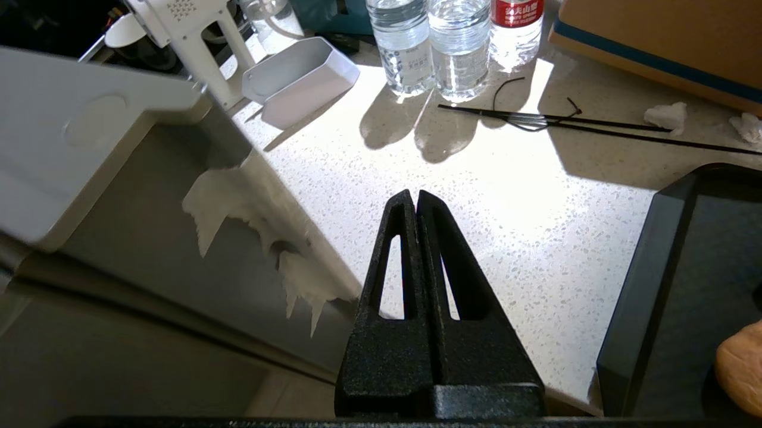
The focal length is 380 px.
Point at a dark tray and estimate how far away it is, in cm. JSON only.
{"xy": [685, 286], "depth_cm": 33.8}
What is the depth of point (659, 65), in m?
0.41
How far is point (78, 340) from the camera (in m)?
0.12
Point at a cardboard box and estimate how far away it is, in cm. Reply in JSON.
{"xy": [655, 41], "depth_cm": 39.0}
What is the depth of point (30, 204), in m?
0.10
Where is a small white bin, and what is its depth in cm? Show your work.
Location: (297, 78)
Opposite edges: (261, 104), (340, 52)
Size in the image = √((340 − 261)² + (104 − 52)²) = 95 px
True size ≈ 13.4 cm
Depth = focal length × true size ÷ size in the image = 380 × 13.4 ÷ 95 = 53.6 cm
